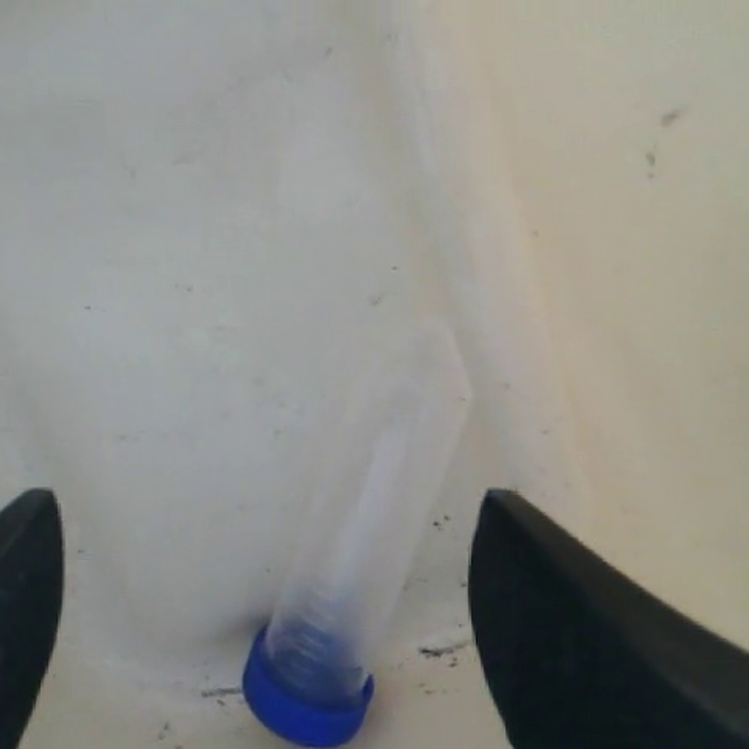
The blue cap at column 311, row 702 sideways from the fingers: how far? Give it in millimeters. About 10mm to the right, I think.
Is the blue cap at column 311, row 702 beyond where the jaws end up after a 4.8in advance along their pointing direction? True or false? False.
